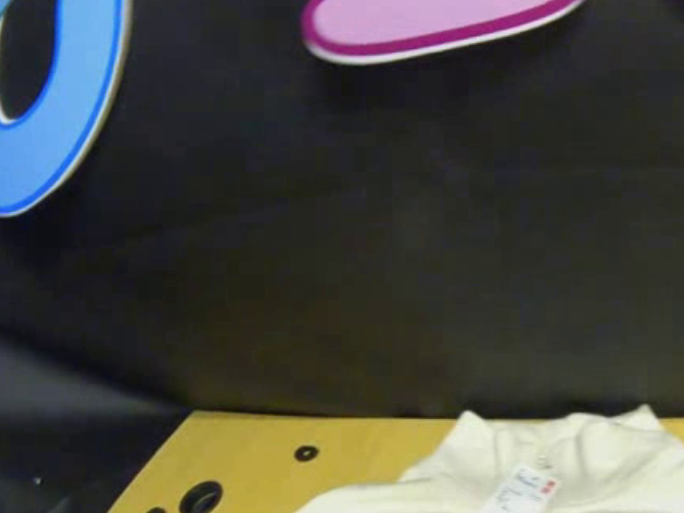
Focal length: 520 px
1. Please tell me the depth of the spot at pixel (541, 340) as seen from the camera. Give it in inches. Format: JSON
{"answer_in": 12.1}
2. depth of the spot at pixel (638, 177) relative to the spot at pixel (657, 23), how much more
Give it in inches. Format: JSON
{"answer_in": 1.9}
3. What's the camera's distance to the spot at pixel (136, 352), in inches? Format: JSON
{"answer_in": 20.6}
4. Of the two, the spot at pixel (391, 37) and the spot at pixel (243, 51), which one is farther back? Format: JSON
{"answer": "spot at pixel (243, 51)"}
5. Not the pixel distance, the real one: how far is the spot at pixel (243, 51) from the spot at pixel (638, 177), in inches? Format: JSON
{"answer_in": 8.5}
